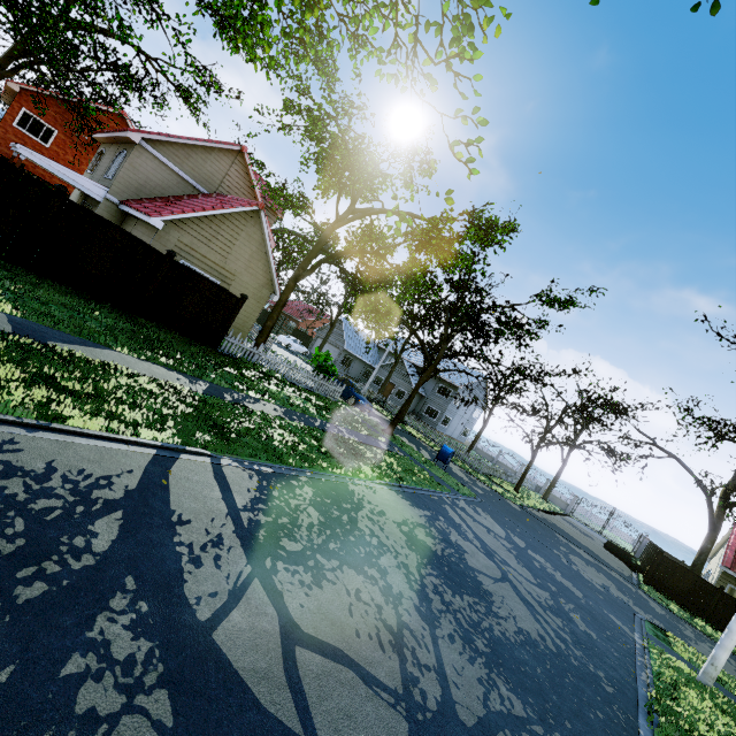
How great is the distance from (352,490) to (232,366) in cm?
703

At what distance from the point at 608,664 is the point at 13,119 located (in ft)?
135

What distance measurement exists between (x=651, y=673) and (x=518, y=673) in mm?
5874

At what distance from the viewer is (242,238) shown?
1747 cm

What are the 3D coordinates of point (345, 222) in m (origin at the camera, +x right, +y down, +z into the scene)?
(-1.05, -6.78, 17.16)

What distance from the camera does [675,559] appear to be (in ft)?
123

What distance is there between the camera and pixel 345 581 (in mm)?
5172

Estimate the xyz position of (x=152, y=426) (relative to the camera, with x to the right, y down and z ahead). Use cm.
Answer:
(-359, 97, 612)

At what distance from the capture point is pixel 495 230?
12617 millimetres

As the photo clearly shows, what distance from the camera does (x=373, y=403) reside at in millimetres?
36250

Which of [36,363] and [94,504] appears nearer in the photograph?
[94,504]

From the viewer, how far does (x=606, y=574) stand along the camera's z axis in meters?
18.2

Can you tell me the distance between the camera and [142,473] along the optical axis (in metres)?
4.92

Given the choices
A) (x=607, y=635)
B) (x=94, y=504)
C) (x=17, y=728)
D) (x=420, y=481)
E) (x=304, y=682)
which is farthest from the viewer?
(x=420, y=481)

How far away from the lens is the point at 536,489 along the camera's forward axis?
4644cm

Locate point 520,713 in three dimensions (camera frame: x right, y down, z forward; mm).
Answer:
(1905, 4321, 4602)

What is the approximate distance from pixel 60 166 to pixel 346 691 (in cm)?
2171

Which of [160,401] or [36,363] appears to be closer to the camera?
[36,363]

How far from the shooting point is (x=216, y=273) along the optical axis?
1730 centimetres

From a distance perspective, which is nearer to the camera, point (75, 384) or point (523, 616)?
point (75, 384)

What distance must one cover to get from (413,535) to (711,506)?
2726cm

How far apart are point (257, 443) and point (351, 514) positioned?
249cm

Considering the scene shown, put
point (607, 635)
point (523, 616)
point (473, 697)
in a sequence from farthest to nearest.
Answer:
point (607, 635) > point (523, 616) > point (473, 697)
